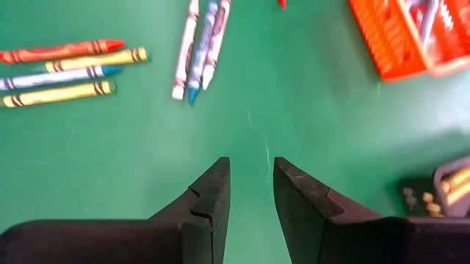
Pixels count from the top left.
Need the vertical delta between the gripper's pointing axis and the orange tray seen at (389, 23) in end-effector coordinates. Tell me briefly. It's 7 centimetres up.
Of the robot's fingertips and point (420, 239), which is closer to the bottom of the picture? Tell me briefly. Point (420, 239) is nearer the bottom of the picture than the robot's fingertips.
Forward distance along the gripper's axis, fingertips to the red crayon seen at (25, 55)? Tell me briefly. It's 10 centimetres.
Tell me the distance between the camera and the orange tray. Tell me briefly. 18 centimetres, roughly.
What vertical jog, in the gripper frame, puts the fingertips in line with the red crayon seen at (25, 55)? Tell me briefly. Move 5 centimetres up.
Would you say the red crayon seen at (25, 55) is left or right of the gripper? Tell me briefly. The red crayon seen at (25, 55)? left.
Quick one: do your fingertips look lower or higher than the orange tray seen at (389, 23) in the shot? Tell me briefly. In the shot, the fingertips appear lower than the orange tray seen at (389, 23).
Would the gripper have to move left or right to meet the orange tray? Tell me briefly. right
